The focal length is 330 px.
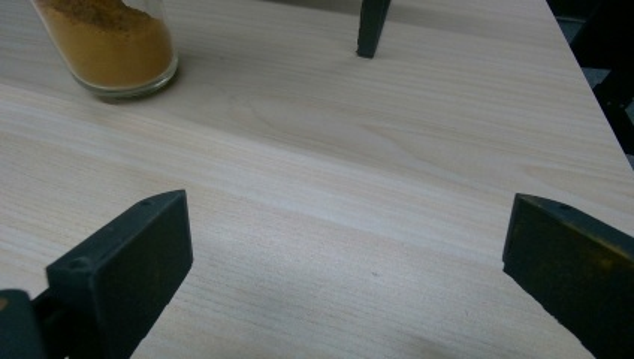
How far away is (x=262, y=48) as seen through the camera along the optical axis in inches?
13.65

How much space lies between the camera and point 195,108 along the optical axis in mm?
272

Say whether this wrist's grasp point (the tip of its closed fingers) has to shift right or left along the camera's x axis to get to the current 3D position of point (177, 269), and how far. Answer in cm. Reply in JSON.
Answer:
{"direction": "left", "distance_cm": 4.5}

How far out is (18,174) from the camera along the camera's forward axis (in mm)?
215

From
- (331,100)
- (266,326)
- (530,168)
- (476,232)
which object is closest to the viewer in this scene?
(266,326)

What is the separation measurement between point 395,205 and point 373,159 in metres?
0.044

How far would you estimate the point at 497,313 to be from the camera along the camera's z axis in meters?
0.169

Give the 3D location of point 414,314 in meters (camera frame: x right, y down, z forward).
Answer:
(0.051, 0.070, 0.167)

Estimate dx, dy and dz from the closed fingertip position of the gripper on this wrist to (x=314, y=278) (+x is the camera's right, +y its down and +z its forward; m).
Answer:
(-0.010, 0.048, 0.065)

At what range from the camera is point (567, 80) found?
1.077ft

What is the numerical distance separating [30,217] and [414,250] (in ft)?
0.755

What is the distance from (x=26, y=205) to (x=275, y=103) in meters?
0.185

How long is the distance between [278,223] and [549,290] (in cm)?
14.5

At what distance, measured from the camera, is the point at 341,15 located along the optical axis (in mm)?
411

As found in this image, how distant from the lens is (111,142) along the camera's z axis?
0.240 meters

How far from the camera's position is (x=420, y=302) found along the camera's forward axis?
17.1cm

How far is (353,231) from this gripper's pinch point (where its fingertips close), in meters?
0.091

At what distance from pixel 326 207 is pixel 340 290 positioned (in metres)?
0.056

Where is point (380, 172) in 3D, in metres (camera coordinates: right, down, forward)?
(0.046, -0.005, 0.233)

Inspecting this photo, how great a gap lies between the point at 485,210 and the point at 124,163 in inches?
9.78

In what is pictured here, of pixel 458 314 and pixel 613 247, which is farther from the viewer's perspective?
pixel 458 314

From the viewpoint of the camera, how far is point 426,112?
28.3 centimetres

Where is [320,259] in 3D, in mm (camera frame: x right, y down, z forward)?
(2, 46, 185)

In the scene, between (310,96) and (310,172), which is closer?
(310,172)

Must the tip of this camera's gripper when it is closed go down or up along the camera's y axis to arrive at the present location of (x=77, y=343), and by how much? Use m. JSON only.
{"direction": "down", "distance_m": 0.022}

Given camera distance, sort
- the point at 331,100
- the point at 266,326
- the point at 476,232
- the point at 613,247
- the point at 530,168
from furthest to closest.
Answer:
the point at 331,100, the point at 530,168, the point at 476,232, the point at 266,326, the point at 613,247

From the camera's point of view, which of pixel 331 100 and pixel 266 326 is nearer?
pixel 266 326
